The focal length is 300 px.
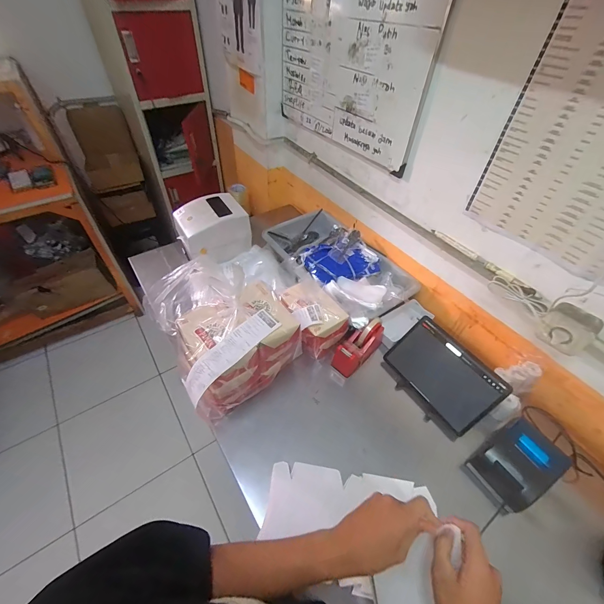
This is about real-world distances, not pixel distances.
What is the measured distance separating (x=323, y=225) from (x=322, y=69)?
46.9 cm

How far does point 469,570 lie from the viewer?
14.49 inches

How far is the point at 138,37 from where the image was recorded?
3.841 feet

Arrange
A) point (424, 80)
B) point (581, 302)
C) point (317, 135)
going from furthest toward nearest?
point (317, 135) > point (424, 80) > point (581, 302)

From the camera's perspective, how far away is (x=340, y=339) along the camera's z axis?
0.82m

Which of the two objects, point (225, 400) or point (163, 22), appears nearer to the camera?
point (225, 400)

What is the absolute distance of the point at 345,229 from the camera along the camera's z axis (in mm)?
1046

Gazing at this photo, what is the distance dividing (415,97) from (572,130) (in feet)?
1.05

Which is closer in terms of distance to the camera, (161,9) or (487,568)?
(487,568)

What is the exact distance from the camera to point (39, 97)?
4.710 ft

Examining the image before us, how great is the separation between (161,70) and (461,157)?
52.62 inches

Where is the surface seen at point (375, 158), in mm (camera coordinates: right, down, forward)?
(208, -404, 840)

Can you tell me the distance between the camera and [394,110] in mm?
732

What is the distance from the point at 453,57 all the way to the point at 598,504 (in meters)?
0.97

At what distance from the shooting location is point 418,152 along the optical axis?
2.411ft

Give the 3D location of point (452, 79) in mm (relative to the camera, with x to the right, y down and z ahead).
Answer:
(307, -455, 609)

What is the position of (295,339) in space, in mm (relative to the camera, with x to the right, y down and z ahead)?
(-15, 88, 703)

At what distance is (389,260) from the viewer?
0.96m

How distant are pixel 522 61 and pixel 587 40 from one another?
0.289ft

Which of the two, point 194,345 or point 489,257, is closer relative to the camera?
point 194,345

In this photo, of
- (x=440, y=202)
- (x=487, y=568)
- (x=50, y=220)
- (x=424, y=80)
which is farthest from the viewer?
(x=50, y=220)

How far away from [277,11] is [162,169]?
102.1 cm

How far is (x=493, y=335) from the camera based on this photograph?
77.3 cm
